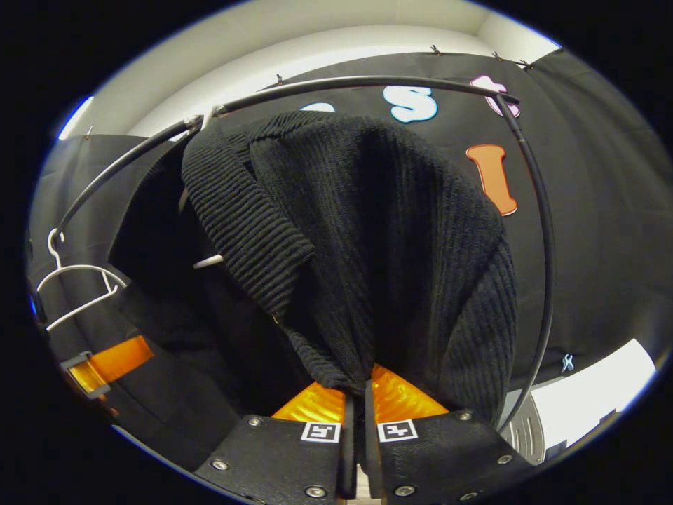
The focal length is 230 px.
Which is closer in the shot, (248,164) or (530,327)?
(248,164)

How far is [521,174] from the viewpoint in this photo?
663 millimetres

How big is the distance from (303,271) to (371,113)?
953mm

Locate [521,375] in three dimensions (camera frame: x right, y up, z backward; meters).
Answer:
(1.068, -0.821, -0.763)

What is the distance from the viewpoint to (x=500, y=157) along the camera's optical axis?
67.3 centimetres

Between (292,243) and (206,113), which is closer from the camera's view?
(292,243)

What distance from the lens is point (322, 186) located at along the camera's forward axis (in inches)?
3.98

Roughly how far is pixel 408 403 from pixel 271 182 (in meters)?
0.140

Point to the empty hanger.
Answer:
[75,280]

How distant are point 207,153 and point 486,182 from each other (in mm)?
944

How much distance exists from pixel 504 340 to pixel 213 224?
155 mm

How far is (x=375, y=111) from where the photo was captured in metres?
0.756

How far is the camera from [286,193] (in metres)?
0.105

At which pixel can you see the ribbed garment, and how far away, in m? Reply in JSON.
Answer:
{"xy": [379, 231], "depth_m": 0.104}

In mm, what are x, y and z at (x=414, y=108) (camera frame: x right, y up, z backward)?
(312, 695, -714)

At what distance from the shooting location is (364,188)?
0.098 meters

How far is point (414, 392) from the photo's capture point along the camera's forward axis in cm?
8.7

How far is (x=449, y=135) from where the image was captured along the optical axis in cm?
70.9
